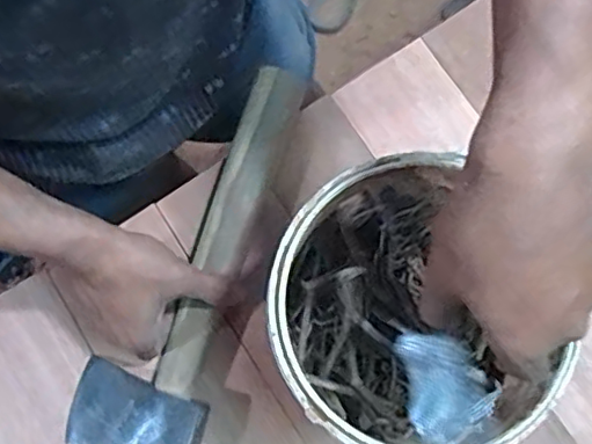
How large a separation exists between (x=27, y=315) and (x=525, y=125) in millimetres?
459

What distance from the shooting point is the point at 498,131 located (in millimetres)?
284

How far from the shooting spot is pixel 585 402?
57.6 cm

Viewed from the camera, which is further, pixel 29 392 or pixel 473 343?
pixel 29 392

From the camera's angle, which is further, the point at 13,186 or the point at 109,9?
the point at 13,186

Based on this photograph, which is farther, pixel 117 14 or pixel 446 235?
pixel 117 14

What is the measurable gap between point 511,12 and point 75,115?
0.941 ft

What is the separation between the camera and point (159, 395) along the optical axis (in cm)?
54.5

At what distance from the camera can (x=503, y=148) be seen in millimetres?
283

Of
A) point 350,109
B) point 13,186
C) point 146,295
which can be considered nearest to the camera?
point 13,186

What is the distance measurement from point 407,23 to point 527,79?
4.143 feet

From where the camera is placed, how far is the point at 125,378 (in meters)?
0.559

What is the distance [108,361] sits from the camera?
571 mm

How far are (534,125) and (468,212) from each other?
0.048 m

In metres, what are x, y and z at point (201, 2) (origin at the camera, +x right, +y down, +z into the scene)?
(-0.061, -0.140, 0.437)

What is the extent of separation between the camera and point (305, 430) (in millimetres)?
561

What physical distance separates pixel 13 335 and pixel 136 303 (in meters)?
0.153

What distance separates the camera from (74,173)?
20.63 inches

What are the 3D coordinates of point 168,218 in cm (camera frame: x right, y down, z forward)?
(-11.2, -0.3, 60.0)

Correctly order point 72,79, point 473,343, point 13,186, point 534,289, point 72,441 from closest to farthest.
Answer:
point 534,289
point 473,343
point 72,79
point 13,186
point 72,441

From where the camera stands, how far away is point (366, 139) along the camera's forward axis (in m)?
0.616

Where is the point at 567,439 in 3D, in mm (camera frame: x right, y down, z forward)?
(224, 180, 568)

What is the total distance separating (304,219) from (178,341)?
0.207 metres
